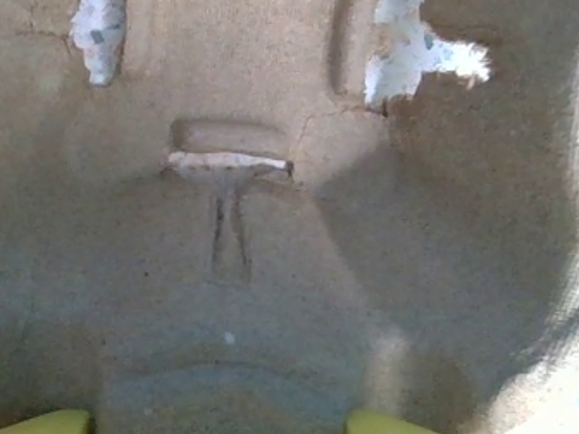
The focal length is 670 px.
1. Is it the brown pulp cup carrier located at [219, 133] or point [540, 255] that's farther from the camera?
The more distant is the brown pulp cup carrier located at [219, 133].
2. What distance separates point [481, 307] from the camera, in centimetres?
Approximately 9.2 cm.
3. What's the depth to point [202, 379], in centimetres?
Close to 8.0 cm.
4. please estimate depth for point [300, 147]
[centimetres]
I'd say 11.1 cm.
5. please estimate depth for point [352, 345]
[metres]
I'd estimate 0.090 m.
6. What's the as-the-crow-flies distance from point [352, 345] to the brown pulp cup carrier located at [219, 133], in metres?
Estimated: 0.041 m.
